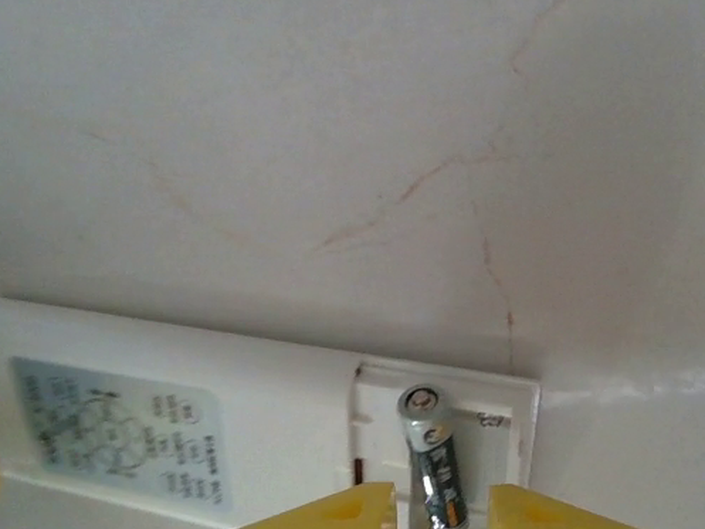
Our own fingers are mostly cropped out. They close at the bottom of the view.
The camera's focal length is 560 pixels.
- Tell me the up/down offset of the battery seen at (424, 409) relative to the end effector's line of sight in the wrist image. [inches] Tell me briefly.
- 0.1 in up in the wrist view.
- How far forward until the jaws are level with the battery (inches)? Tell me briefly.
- The battery: 1.0 in.
